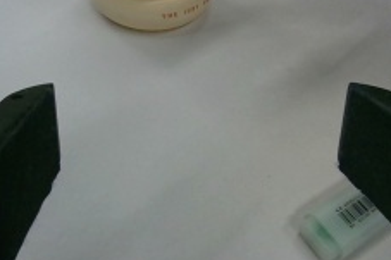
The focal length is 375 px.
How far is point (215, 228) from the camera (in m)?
0.192
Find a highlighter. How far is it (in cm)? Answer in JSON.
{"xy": [345, 224], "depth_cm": 18.0}
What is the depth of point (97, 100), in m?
0.245
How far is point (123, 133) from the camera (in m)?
0.228
